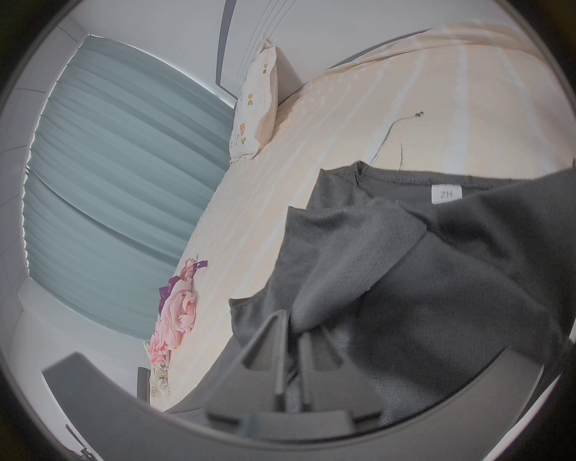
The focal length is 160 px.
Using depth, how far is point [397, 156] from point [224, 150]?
Roughly 59.8 inches in a straight line.
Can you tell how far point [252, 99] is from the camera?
It's about 16.8 inches away.
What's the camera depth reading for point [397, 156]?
Roughly 4.2 inches.
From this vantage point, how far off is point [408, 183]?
3.7 inches from the camera.
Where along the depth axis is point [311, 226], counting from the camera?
That's 5.1 inches.
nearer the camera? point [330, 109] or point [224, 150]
It looks like point [330, 109] is nearer.
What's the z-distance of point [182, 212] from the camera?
About 51.1 inches.
